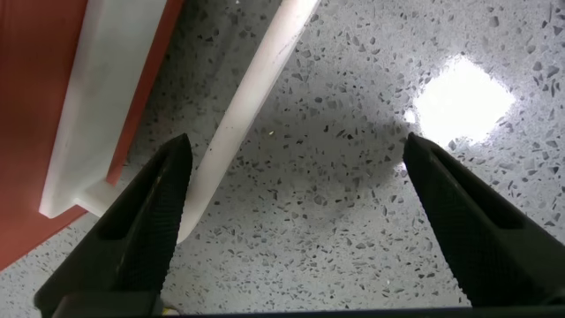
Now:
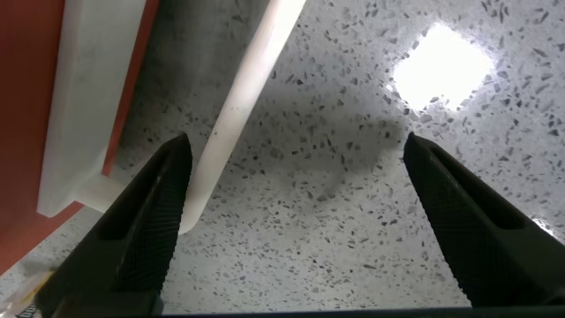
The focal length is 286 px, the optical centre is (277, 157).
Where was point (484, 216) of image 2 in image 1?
on the gripper
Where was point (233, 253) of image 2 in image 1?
[266, 292]
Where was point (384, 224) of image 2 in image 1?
[421, 277]
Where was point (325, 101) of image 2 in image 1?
[373, 155]
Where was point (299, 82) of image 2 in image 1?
[350, 137]
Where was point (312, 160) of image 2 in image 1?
[355, 209]
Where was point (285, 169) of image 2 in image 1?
[327, 215]
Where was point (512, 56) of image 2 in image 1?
[562, 127]
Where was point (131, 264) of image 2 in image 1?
on the gripper
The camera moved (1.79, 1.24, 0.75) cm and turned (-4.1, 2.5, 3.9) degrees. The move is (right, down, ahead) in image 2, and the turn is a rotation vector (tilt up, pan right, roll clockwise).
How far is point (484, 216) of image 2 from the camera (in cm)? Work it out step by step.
In image 1: it moves with the camera, so can't triangulate
Estimated depth ≈ 7.9 cm
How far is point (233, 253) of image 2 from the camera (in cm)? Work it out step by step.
In image 1: (266, 292)
Lens distortion: small
Without the rotation = (266, 292) rotated by (4.1, -2.5, -3.9) degrees = (262, 269)
Parallax in x = 262 - 233 = 29 px
Pixels from centre = 262 - 277 = -15 px
Depth = (focal length * move right - pixels from centre * move ahead) / parallax = (286 * 1.79 - (-15) * 0.75) / 29 = (511.94 - (-11.25)) / 29 = 523.19 / 29 = 18.0 cm
